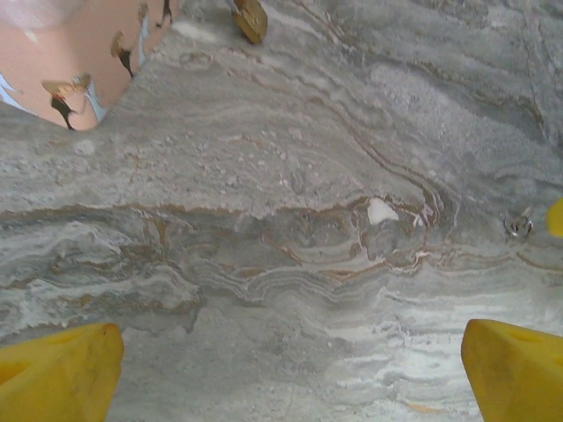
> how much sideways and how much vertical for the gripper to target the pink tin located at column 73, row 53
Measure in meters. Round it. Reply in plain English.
Slide 0.10 metres to the left and 0.07 metres up.
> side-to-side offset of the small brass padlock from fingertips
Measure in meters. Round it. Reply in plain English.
Something like 0.03 metres to the left.
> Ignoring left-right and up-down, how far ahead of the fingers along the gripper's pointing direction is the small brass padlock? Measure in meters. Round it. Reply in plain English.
Looks like 0.20 metres.
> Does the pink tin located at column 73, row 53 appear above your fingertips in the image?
Yes.
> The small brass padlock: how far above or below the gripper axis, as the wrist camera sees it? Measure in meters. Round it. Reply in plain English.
The small brass padlock is 0.09 metres up.
